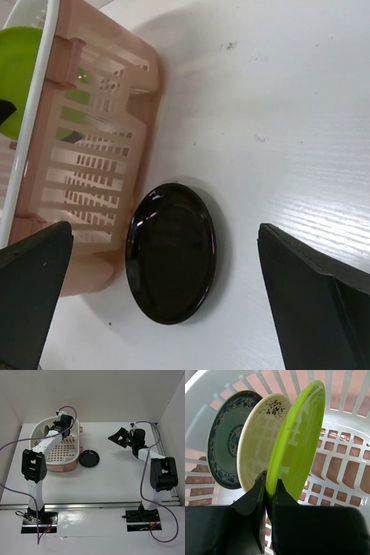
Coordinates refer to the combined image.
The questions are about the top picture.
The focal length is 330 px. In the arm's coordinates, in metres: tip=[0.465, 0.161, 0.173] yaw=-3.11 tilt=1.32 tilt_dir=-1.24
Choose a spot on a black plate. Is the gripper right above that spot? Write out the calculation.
Black plate: pixel (170, 252)
Where the gripper would land: (319, 254)
Error right in the image ≈ -0.163 m
Error up in the image ≈ 0.014 m
Image right, in the arm's axes = (cos(yaw), sin(yaw)) = (cos(-3.11), sin(-3.11)) = (-1.000, -0.032)
Image up, in the arm's axes = (-sin(yaw), cos(yaw)) = (0.032, -1.000)
Move = error right × image right + error up × image up = -0.163 × (-1.000, -0.032) + 0.014 × (0.032, -1.000) = (0.163, -0.009) m
Target = tip + move = (0.465, 0.161) + (0.163, -0.009) = (0.628, 0.152) m
Distance to move = √(0.163² + (-0.009)²) = 0.163 m
Lined up (within 0.02 m)? 0.163 ≥ 0.02, so no
